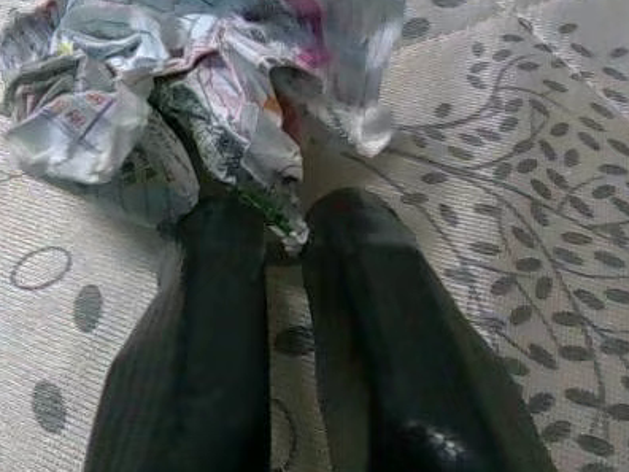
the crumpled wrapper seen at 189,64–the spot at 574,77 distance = 3.5 inches
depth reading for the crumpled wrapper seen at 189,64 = 3.9 inches
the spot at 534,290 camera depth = 4.7 inches
